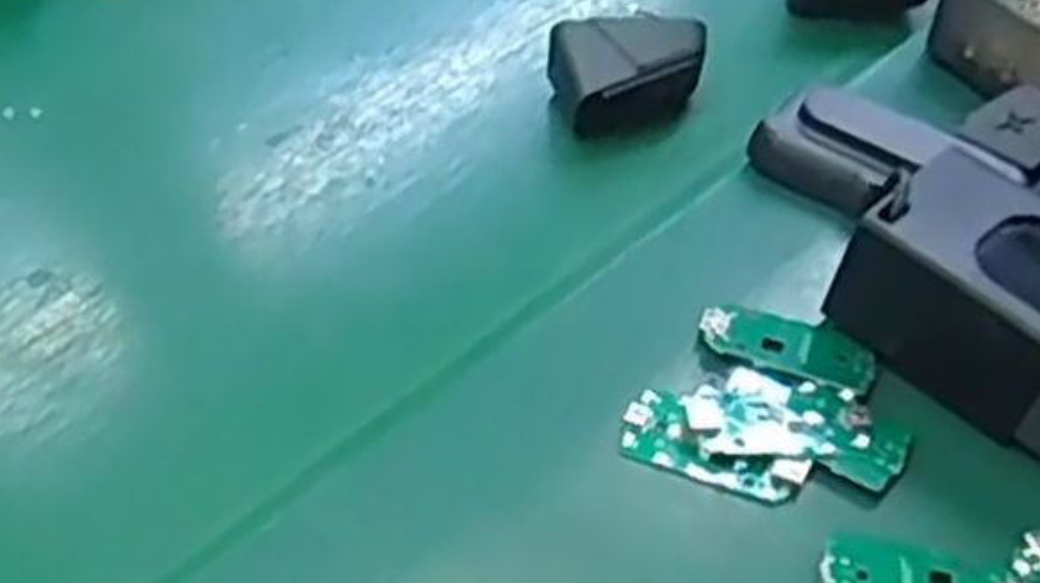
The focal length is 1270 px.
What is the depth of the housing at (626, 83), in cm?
56.5
